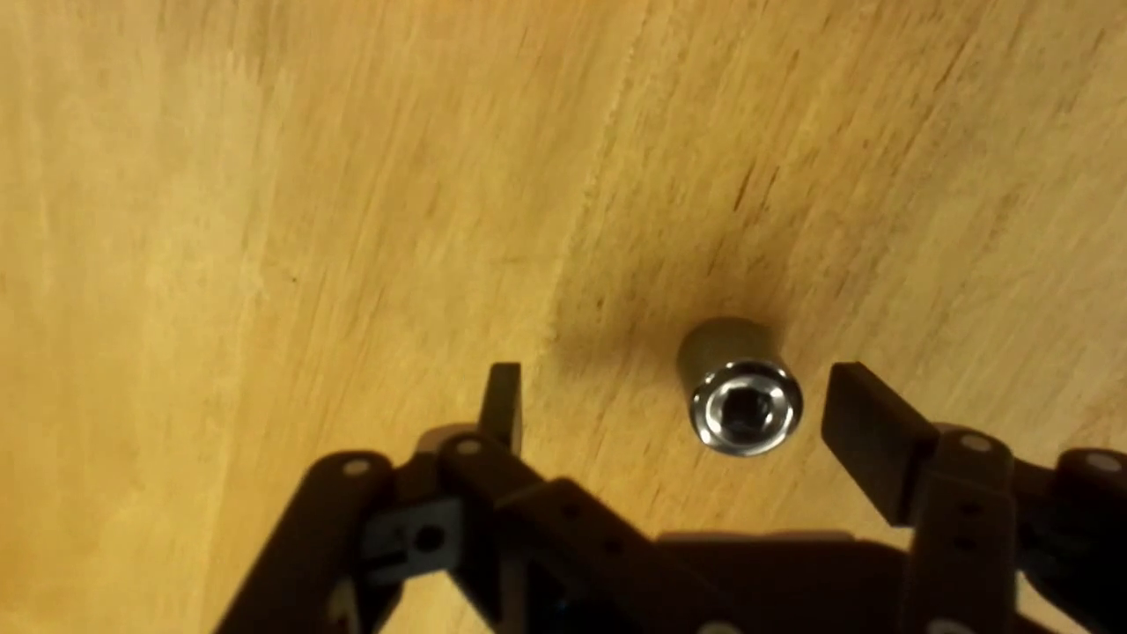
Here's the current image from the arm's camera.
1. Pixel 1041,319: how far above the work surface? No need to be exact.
~0 cm.
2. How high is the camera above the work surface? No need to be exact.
~16 cm.
